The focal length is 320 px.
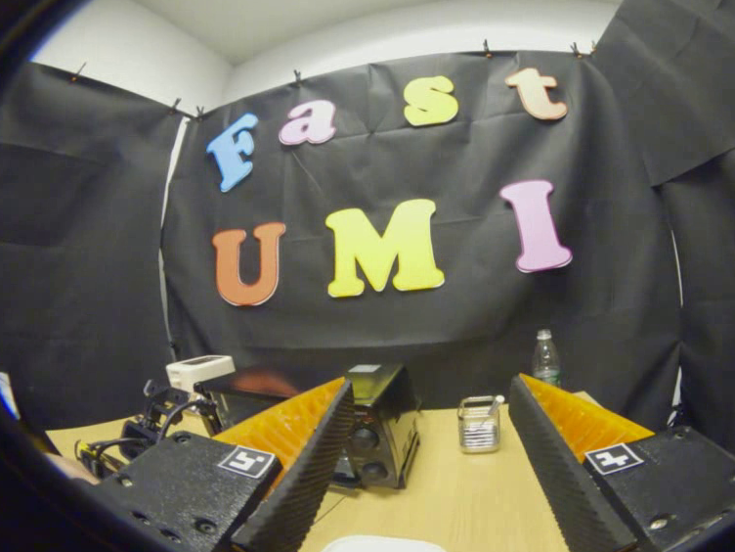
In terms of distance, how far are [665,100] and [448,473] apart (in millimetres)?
1207

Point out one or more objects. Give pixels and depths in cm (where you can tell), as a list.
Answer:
- glass jar (478, 425)
- oven (383, 435): 37.6 cm
- water bottle (545, 356)

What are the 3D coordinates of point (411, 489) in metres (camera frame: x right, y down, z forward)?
(0.046, 0.374, 0.375)

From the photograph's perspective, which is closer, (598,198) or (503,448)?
(503,448)

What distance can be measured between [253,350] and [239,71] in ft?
6.82

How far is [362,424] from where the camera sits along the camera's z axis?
0.38 meters

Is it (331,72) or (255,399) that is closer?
(255,399)

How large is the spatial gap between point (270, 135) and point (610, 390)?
62.18 inches

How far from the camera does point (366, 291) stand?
0.94 metres

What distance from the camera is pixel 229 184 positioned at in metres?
1.15

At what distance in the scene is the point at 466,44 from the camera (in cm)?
99.8

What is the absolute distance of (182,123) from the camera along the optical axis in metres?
1.22

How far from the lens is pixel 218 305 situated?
1.09 m

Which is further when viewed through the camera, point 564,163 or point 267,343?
point 267,343

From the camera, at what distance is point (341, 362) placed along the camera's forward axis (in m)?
0.93

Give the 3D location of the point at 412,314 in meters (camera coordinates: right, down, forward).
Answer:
(0.127, 0.126, 0.884)

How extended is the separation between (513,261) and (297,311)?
2.223 feet

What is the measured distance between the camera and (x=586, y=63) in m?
0.75
